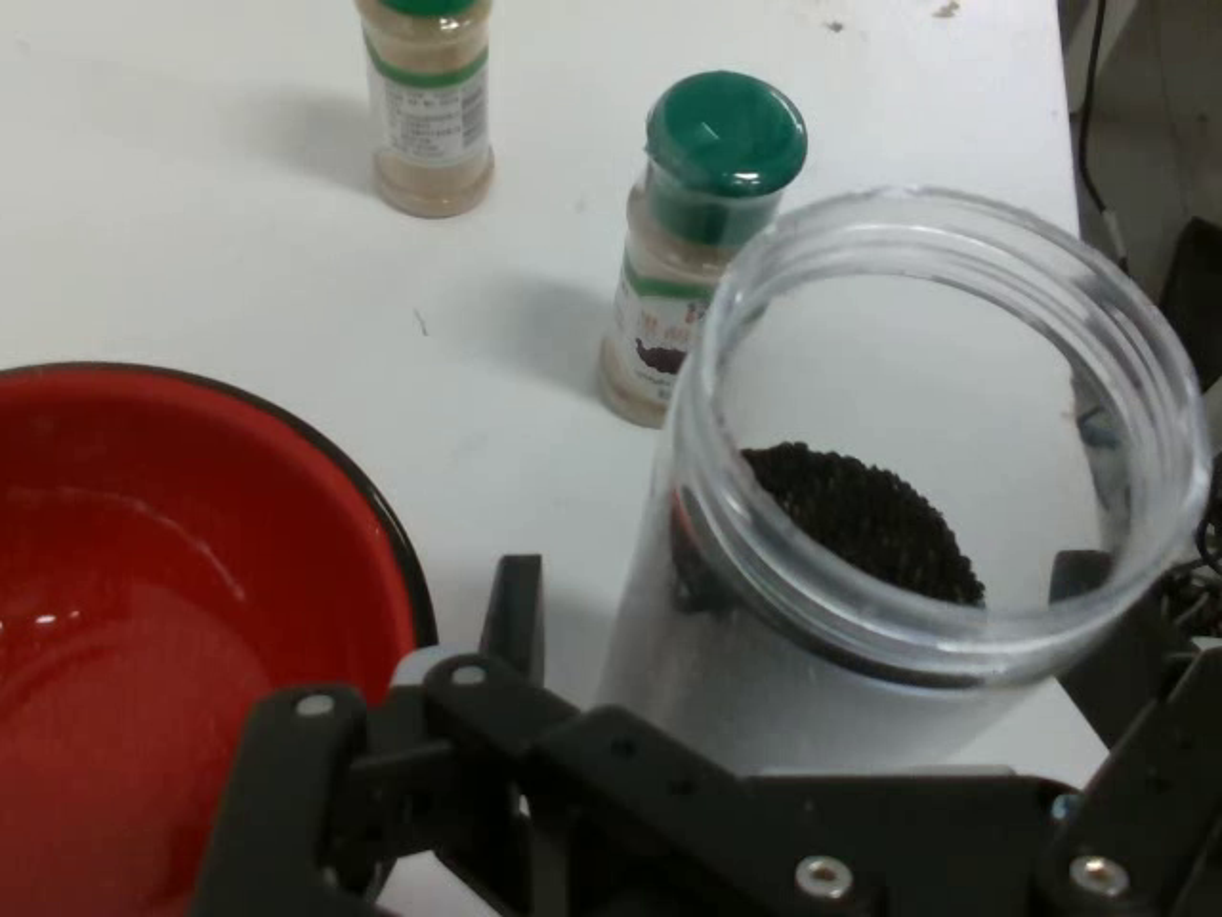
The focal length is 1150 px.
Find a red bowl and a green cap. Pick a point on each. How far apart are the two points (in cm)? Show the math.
Red bowl: at (201, 558), depth ≈ 28.3 cm
Green cap: at (728, 134), depth ≈ 26.0 cm
Offset in the image plane ≈ 16.0 cm
Depth offset = 28.3 − 26.0 = 2.3 cm
Total distance = √(offset in the image plane² + depth offset²) = √(16.0² + 2.3²) = 16.2 cm
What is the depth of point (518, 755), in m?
0.121
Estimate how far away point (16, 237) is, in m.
0.352
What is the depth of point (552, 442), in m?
0.335
